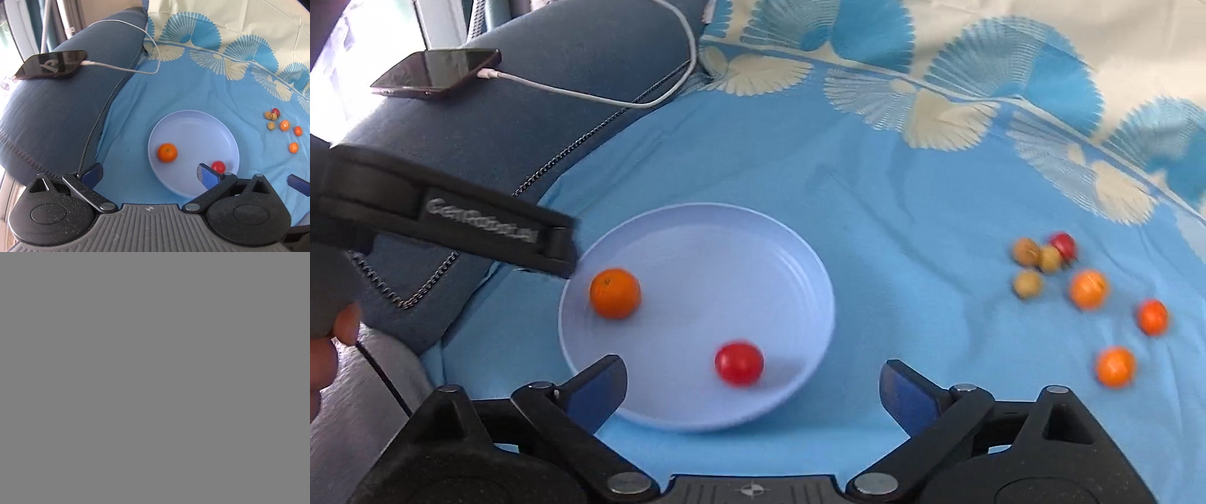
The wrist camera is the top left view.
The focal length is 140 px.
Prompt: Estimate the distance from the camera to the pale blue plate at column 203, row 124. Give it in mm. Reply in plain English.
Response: I'd estimate 316 millimetres.

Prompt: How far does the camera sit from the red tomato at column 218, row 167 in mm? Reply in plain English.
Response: 247 millimetres from the camera.

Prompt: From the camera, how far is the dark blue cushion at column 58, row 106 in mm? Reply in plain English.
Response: I'd estimate 184 millimetres.

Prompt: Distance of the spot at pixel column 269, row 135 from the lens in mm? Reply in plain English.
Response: Estimated at 314 millimetres.

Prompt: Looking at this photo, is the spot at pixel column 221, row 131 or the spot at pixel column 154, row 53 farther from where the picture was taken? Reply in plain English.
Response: That's the spot at pixel column 154, row 53.

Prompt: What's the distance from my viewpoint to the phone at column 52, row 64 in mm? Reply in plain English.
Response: Approximately 193 millimetres.

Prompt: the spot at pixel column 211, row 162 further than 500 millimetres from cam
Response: no

